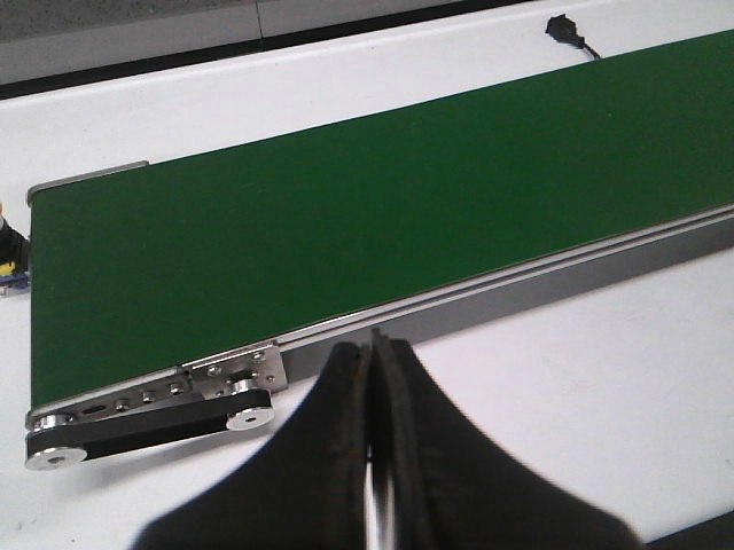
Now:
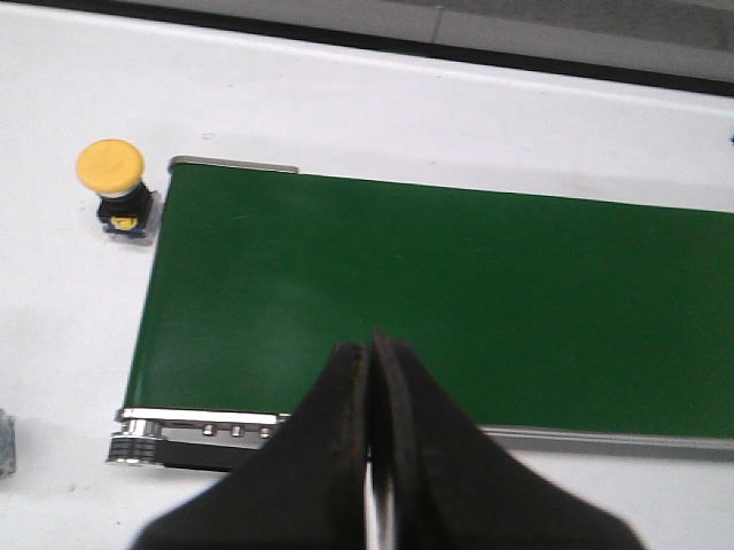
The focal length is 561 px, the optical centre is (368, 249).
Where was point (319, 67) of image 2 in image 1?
[164, 89]
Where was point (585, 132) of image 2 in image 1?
[421, 66]
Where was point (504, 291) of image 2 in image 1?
[369, 197]
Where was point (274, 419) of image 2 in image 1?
[179, 369]
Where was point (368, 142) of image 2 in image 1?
[228, 135]
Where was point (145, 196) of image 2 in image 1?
[16, 239]
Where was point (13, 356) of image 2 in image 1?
out of view
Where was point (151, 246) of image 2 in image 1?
hidden
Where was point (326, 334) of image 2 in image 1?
[213, 284]
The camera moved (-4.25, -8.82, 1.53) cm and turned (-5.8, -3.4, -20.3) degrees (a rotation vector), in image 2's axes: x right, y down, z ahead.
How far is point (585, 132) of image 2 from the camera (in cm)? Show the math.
In image 1: (421, 66)
Lens distortion: small
With the camera's turn undone = (421, 66) rotated by (5.8, 3.4, 20.3) degrees = (530, 37)
Parallax in y = 37 - 132 = -95 px
Pixels from centre = 37 - 249 = -212 px
Depth = (focal length × move down - pixels from centre × move ahead) / parallax = (561 × (-8.82) - (-212) × 1.53) / (-95) = (-4948.02 - (-324.36)) / (-95) = -4623.66 / (-95) = 48.7 cm
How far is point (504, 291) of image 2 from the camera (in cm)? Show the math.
In image 1: (369, 197)
Lens distortion: small
With the camera's turn undone = (369, 197) rotated by (5.8, 3.4, 20.3) degrees = (430, 149)
Parallax in y = 149 - 291 = -142 px
Pixels from centre = 149 - 249 = -100 px
Depth = (focal length × move down - pixels from centre × move ahead) / parallax = (561 × (-8.82) - (-100) × 1.53) / (-142) = (-4948.02 - (-153)) / (-142) = -4795.02 / (-142) = 33.8 cm
